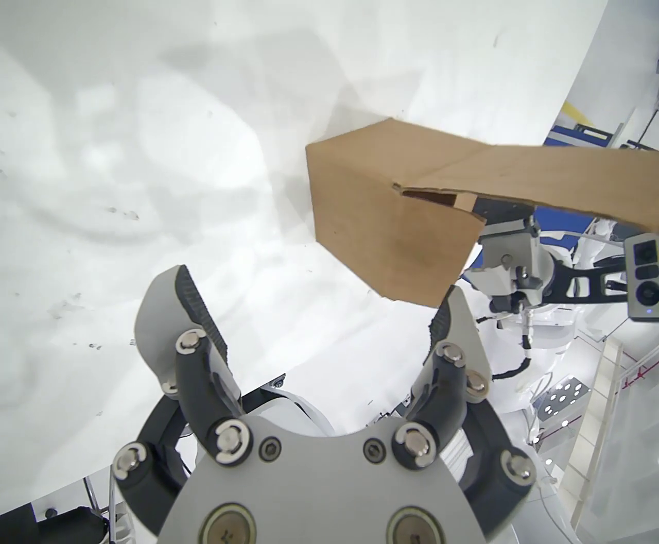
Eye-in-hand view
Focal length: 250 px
**Give the depth of point (518,262) relative to the camera. Use mm. Leave out the unit.**
199

**What's the camera depth reading for the carton near (391,242)? Use mm. Leave out the unit.**
138

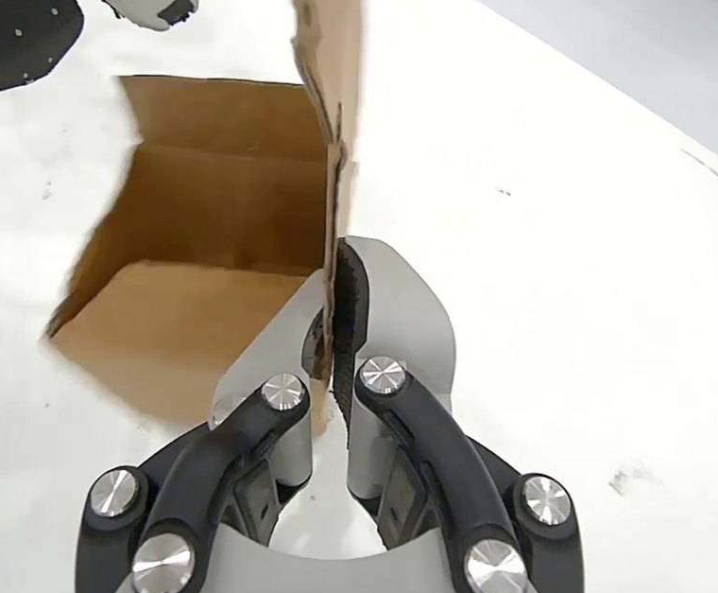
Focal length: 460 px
**Give the depth of point (111,577) relative to the camera. Use mm. Leave out the unit.**
64

**What's the camera depth reading for point (22,183)? Use mm. Leave out the unit.**
242

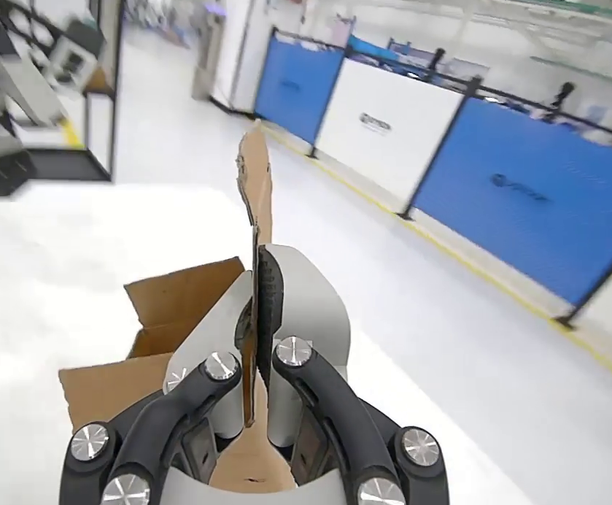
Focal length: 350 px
**Give the depth of the blue-and-white barrier panels near (522,194) relative to the camera. Use mm. Leave out the unit.**
2374

**What's the camera depth reading for point (58,408)? Use mm. Leave out the unit.**
261

